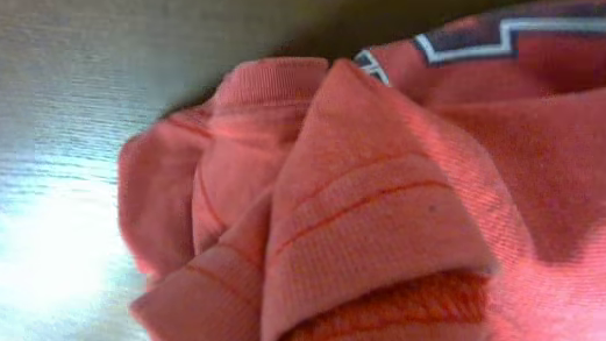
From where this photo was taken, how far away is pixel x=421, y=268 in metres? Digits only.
0.079
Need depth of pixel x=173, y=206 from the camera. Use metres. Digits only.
0.190
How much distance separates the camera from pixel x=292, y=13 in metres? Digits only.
0.152
